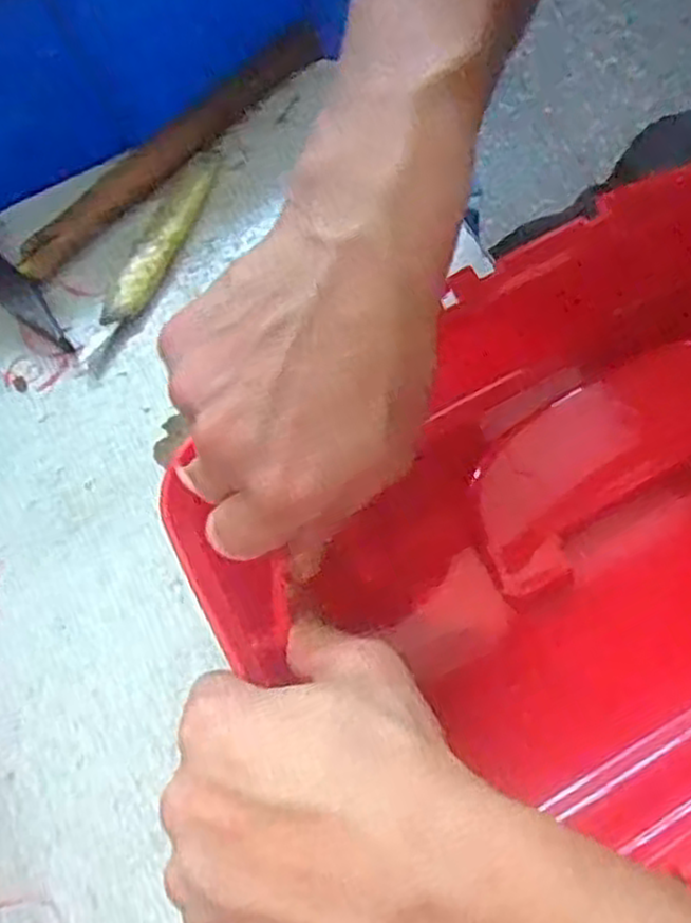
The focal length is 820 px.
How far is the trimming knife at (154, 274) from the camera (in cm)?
41.9
